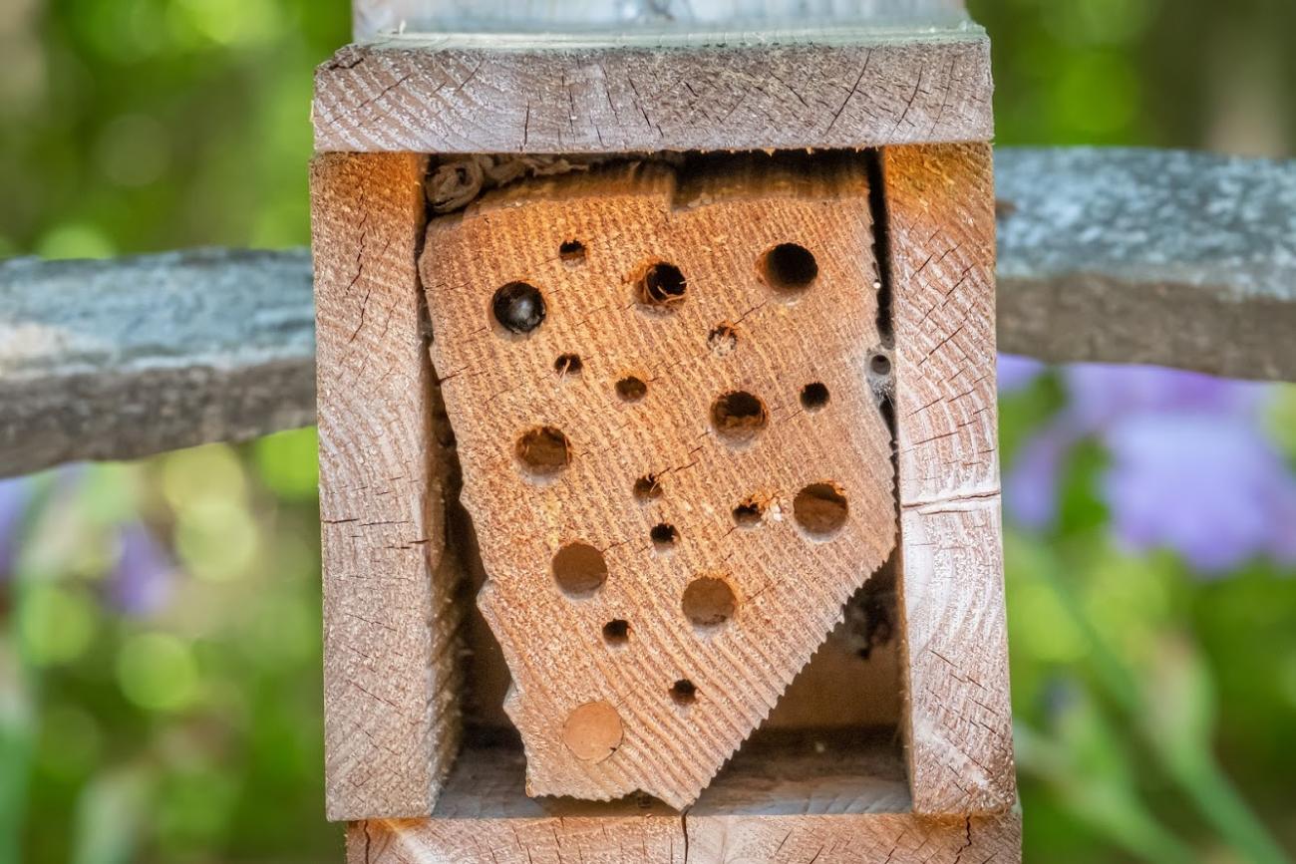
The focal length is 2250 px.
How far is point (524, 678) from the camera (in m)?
0.511
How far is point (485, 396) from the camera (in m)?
0.501
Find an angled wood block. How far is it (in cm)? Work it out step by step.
Pixel: (665, 450)
Edges: (644, 787), (681, 171)
Size in the image = √((681 - 644)² + (787 - 171)²) = 617 px
Actual size ≈ 13.8 cm
Distance from the camera = focal length · actual size / size in the image = 2250 · 13.8 / 617 = 50.3 cm
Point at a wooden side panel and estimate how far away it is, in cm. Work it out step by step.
Pixel: (950, 476)
Edges: (934, 150), (960, 808)
Size in the image = √((960 - 934)² + (808 - 150)²) = 659 px
Actual size ≈ 14.5 cm
Distance from the camera = focal length · actual size / size in the image = 2250 · 14.5 / 659 = 49.5 cm
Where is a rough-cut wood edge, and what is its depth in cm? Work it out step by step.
Pixel: (656, 91)
Edges: (319, 102), (988, 86)
Size in the image = √((988 - 319)² + (102 - 86)²) = 669 px
Actual size ≈ 14.0 cm
Distance from the camera = focal length · actual size / size in the image = 2250 · 14.0 / 669 = 47.1 cm
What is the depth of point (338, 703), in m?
0.505
